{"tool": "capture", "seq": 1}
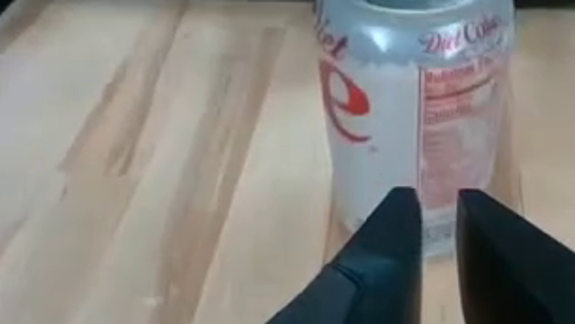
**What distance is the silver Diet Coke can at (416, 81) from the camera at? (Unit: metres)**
0.17 m

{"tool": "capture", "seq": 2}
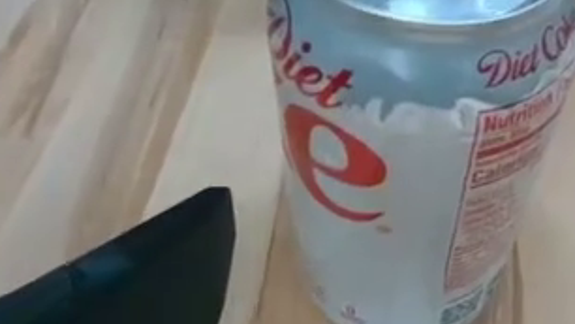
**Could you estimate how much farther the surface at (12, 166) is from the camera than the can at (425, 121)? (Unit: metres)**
0.14 m

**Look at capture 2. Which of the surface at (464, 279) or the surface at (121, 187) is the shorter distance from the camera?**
The surface at (464, 279)

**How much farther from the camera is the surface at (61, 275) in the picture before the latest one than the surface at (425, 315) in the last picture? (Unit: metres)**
0.11 m

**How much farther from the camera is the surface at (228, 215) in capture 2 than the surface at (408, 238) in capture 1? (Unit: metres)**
0.02 m

